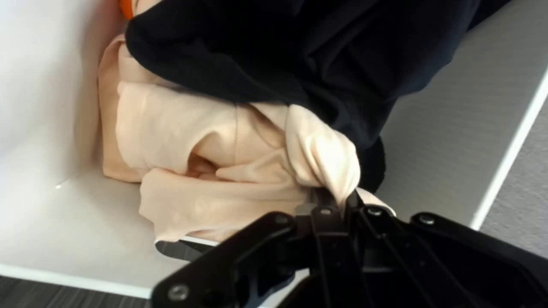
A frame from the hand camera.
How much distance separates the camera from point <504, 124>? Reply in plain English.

Point <504, 124> lies at roughly 21.6 centimeters from the camera.

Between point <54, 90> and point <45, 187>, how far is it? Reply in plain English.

The distance separating point <45, 187> and point <54, 90> is roughly 6.8 centimeters.

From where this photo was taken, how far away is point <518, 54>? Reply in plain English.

The image puts point <518, 54> at a depth of 22.0 centimeters.

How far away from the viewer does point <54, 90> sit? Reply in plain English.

Measured from the camera, point <54, 90> is 19.6 centimeters away.

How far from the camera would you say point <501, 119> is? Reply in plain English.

Point <501, 119> has a depth from the camera of 21.9 centimeters.

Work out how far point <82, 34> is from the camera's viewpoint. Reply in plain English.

Point <82, 34> is at a depth of 21.1 centimeters.

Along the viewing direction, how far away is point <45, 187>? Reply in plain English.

The depth of point <45, 187> is 21.4 centimeters.

